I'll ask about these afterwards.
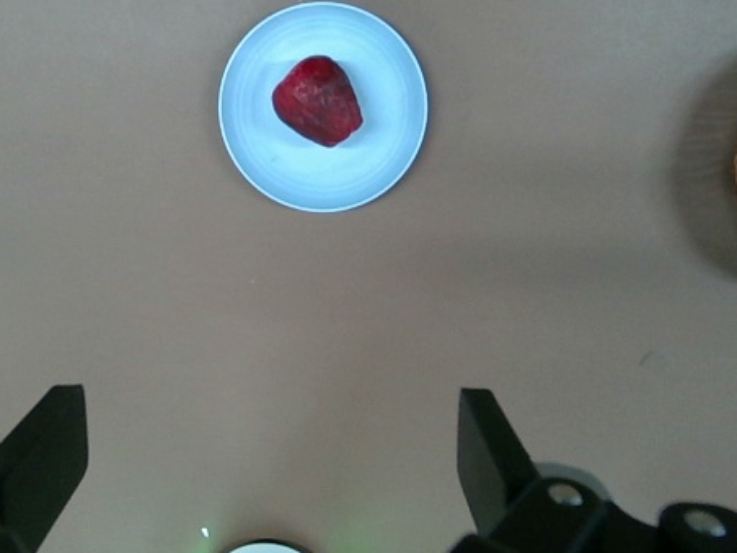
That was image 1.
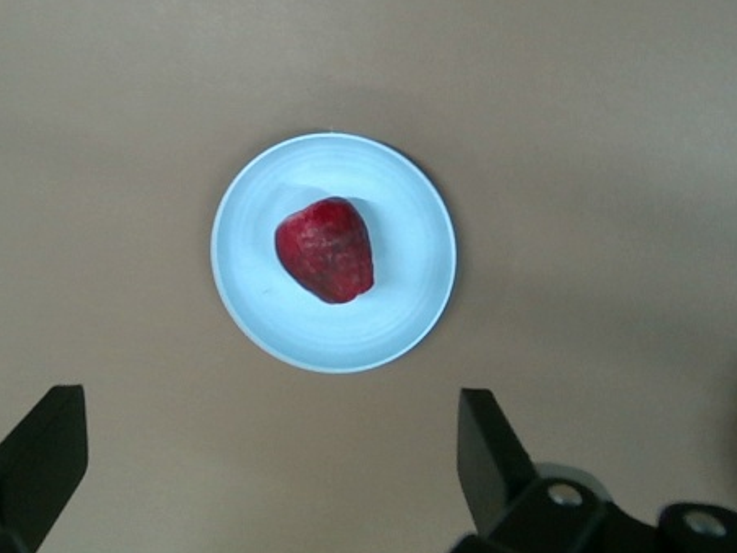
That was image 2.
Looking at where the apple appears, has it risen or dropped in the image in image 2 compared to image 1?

Dropped

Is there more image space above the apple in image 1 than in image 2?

No

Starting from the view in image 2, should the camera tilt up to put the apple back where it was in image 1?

No

